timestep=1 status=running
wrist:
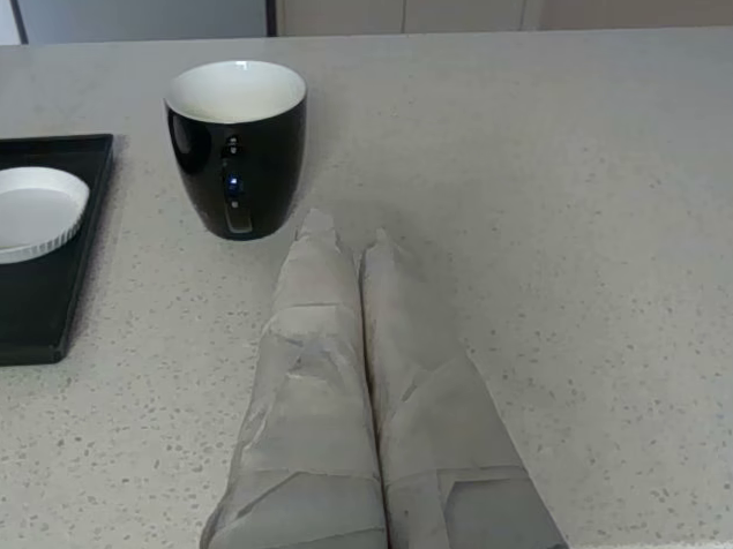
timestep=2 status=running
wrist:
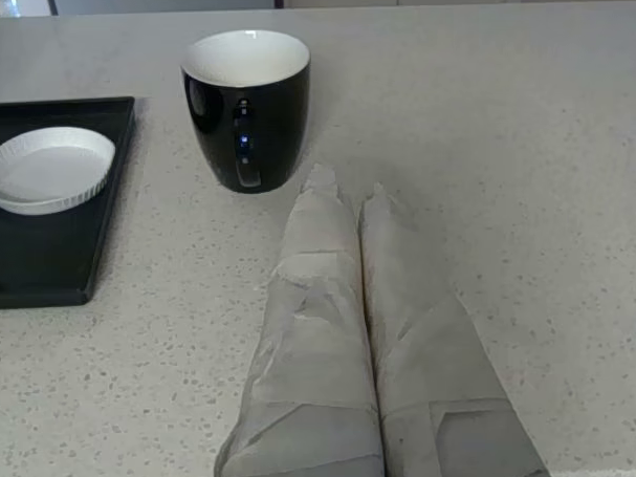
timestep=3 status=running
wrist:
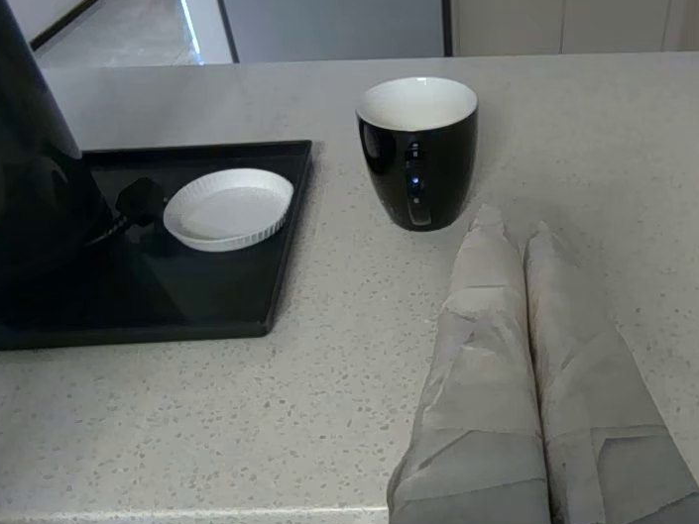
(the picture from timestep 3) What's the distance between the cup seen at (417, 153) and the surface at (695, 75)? 43.1 cm
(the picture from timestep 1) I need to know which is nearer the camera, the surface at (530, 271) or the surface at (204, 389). The surface at (204, 389)
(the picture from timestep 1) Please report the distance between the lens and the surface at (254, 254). 48.5 cm
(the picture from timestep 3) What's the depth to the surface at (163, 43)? 342.1 cm
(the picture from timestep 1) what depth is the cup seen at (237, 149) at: 43.7 cm
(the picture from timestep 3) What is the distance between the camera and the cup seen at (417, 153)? 44.1 cm
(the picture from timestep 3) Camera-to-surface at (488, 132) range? 61.5 cm
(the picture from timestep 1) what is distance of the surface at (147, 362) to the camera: 40.5 cm
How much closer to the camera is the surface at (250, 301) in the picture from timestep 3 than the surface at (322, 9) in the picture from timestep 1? 154.0 cm
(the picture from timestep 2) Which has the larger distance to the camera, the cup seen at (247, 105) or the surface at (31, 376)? The cup seen at (247, 105)
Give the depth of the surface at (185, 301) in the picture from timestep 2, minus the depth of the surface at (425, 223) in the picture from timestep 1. -10.8 cm
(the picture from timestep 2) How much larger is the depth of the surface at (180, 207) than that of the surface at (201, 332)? 9.3 cm
